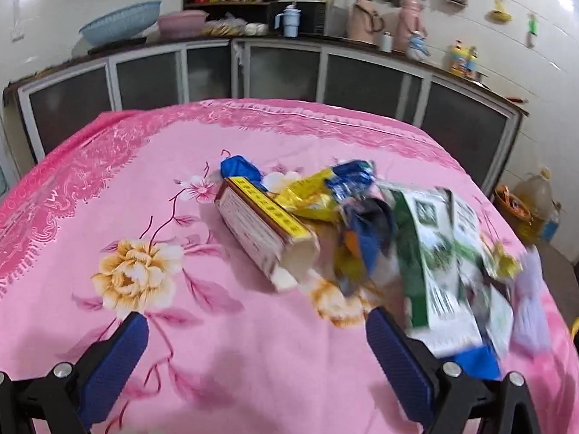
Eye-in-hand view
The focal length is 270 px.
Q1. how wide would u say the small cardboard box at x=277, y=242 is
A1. 0.049m.

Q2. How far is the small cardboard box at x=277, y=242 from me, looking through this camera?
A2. 0.205m.

